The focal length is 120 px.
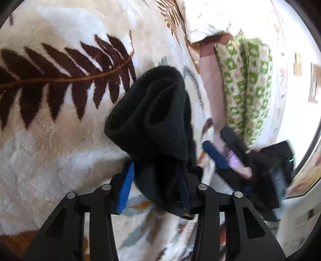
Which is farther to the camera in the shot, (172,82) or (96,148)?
(172,82)

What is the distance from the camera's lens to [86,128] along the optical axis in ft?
0.26

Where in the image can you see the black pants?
(158, 112)

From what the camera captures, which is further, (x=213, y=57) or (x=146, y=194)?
(x=213, y=57)

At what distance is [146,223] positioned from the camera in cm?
15.0

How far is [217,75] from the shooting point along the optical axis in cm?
40.6

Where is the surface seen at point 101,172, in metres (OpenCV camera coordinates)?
(-0.043, 0.034, 0.092)

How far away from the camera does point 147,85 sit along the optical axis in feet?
0.41

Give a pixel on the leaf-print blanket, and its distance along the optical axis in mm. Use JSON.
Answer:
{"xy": [50, 140], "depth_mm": 55}

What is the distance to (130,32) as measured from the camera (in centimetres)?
10.3

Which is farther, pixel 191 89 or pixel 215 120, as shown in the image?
pixel 215 120

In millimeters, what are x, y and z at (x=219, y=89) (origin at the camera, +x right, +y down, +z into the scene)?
(272, -175, 445)

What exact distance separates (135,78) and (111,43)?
0.04 m

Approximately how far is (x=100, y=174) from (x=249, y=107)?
0.49m

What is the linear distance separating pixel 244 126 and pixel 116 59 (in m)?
0.57

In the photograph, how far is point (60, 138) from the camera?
0.200ft

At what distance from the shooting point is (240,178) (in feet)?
0.49

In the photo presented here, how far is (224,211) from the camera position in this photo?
0.06 meters

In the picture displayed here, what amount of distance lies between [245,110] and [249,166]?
418 millimetres
